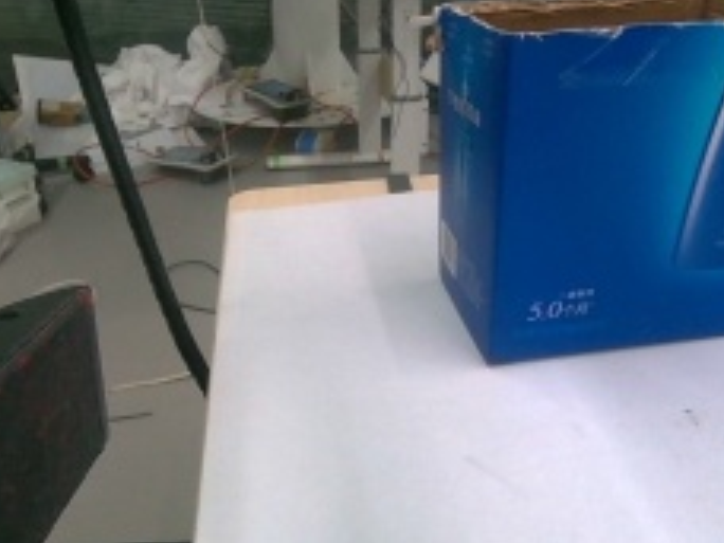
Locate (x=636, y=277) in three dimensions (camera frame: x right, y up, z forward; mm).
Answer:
(134, -3, 336)

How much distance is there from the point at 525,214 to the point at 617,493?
0.407ft

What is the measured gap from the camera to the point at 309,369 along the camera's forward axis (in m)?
0.36

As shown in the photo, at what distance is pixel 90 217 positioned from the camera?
91.86 inches

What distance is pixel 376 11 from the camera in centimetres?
201.4

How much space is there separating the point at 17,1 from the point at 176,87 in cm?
70.7

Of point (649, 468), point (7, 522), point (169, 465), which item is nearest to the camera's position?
point (7, 522)

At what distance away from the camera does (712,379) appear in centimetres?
33.1

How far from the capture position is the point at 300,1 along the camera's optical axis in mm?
2494

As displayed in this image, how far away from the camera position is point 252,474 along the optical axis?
297mm

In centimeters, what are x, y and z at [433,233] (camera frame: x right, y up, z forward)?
(5.1, 2.7, 49.2)

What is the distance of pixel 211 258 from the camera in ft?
6.66

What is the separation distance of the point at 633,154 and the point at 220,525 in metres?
0.23

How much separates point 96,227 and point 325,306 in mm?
2032

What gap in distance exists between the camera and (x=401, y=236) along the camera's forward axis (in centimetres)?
49.3

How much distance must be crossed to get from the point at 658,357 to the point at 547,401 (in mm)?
69

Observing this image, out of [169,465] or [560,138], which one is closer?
[560,138]

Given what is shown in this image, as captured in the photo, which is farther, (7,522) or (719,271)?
(719,271)

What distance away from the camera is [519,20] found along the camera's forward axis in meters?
0.39

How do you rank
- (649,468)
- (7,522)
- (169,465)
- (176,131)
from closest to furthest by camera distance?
(7,522) → (649,468) → (169,465) → (176,131)

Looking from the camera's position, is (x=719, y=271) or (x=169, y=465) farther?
(x=169, y=465)

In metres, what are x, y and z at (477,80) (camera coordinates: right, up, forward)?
(0.052, 0.086, 0.309)

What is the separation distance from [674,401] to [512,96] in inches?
6.30
